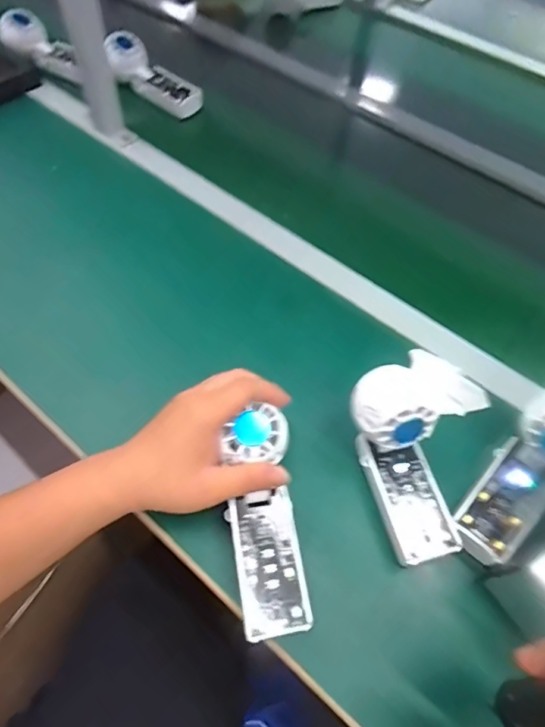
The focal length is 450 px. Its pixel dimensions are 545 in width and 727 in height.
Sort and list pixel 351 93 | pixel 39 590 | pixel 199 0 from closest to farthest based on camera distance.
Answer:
pixel 39 590, pixel 351 93, pixel 199 0

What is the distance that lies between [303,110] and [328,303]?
0.74m

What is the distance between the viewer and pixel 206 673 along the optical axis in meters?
0.57

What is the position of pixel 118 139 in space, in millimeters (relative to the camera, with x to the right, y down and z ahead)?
(-206, -300, 605)

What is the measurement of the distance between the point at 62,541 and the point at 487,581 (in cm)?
32.7

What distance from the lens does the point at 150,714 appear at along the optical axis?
55.3 cm

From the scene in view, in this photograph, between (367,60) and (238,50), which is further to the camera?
(238,50)

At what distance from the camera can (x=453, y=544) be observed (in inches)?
13.45

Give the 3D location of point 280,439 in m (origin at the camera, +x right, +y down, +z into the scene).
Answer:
(0.006, 0.060, 0.354)

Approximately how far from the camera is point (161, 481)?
33.4 centimetres

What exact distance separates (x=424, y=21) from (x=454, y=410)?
94.0 cm

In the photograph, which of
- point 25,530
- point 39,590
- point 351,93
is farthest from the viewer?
point 351,93

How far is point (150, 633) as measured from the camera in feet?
1.94

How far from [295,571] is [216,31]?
120.9 cm

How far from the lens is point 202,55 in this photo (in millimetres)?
1112

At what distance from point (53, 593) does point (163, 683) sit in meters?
0.18

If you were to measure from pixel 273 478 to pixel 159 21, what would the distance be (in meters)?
1.13

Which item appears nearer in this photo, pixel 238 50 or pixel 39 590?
pixel 39 590

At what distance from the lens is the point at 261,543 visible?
13.03 inches

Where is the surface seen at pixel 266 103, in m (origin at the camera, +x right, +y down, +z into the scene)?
(-0.017, -0.698, 1.214)

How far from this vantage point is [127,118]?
68.9 cm

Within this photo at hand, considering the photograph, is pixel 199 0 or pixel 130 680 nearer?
pixel 130 680

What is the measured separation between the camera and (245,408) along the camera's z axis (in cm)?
35.0
